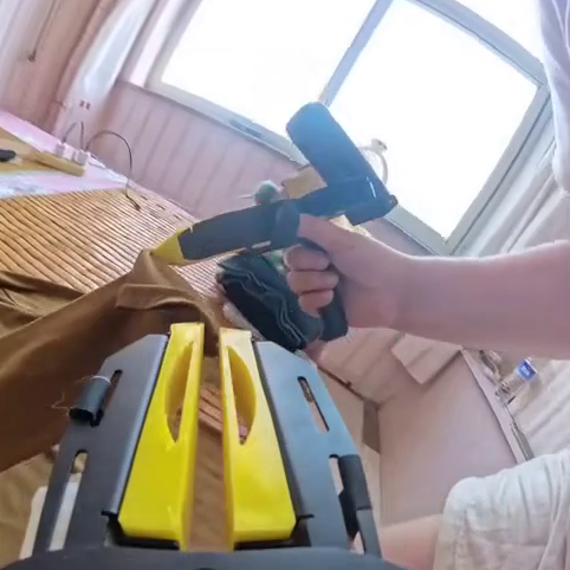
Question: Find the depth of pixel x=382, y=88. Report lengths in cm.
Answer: 194.1cm

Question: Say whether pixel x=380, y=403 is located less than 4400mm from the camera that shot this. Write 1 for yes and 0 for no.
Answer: 1

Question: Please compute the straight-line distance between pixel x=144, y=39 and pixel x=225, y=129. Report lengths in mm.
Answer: 908mm

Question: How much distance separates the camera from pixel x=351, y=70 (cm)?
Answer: 193.6cm

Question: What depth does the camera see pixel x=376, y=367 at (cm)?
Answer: 226.0cm

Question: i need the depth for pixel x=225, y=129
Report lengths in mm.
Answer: 1971mm

